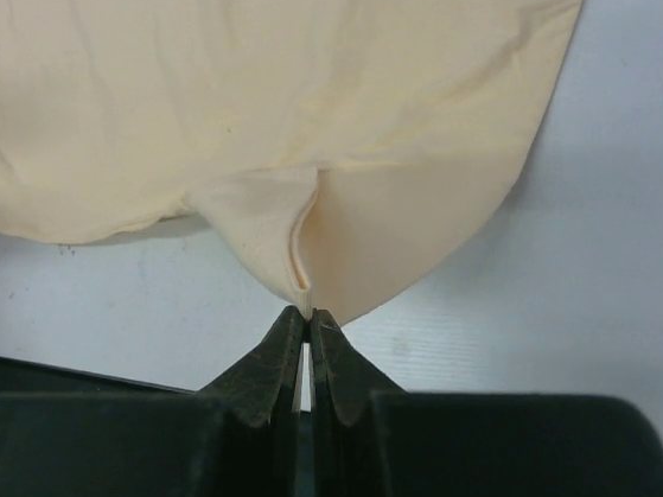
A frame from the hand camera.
Q1. Point (577, 27) or point (36, 297): which one is nearer the camera?
A1. point (577, 27)

Q2. Which is closer to where the photo was taken from, point (574, 167) or point (313, 7)?
A2. point (574, 167)

Q3. Work out how far point (601, 57) is from the camera's viewpoint.
A3. roughly 28.3 centimetres

